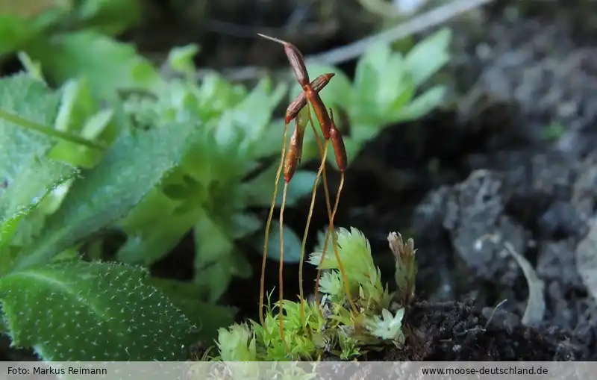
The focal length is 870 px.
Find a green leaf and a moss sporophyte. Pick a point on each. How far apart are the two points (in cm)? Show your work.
Green leaf: at (113, 187), depth ≈ 4.9 cm
Moss sporophyte: at (339, 266), depth ≈ 4.1 cm
Difference across the image ≈ 1.3 cm
Depth difference = 4.9 − 4.1 = 0.8 cm
Total distance = √(difference across the image² + depth difference²) = √(1.3² + 0.8²) = 1.5 cm
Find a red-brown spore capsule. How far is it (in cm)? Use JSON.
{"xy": [338, 145], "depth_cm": 3.8}
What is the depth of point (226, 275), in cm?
5.0
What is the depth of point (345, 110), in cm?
6.4
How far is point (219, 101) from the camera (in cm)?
6.0
